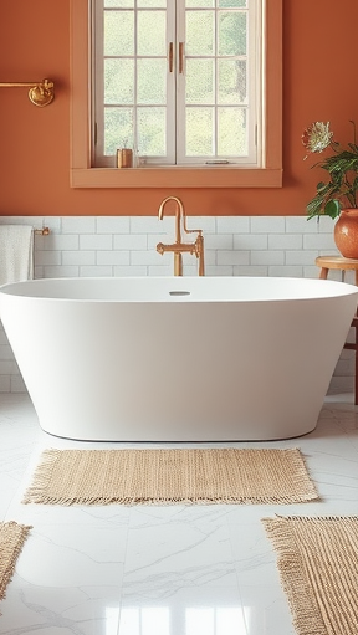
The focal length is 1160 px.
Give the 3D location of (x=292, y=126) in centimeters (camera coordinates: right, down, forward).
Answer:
(58, -97, 585)

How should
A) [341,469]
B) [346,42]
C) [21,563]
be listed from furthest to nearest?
[346,42], [341,469], [21,563]

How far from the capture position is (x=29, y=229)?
5800 mm

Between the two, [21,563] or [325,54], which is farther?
[325,54]

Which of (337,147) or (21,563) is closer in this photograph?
(21,563)

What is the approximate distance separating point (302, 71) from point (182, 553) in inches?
117

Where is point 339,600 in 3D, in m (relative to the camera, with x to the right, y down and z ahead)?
(0.44, 0.77, 3.23)

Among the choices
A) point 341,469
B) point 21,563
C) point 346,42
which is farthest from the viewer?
point 346,42

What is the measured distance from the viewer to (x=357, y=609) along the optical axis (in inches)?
125

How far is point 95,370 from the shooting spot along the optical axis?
4.80 meters

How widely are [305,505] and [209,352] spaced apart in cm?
86

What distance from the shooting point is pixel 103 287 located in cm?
570

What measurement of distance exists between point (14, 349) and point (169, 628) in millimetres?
2119

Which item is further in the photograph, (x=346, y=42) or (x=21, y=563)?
(x=346, y=42)

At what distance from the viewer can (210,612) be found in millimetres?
3192

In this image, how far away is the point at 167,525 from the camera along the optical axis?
155 inches

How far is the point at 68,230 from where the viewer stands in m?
5.91

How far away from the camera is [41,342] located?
4.79 meters

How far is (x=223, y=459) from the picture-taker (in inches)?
186

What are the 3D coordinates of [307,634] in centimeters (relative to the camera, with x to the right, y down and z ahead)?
(33, 81, 302)

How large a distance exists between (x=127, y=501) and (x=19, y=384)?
1.95 m

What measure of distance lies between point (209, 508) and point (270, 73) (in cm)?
254

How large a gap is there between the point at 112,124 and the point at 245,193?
79 cm
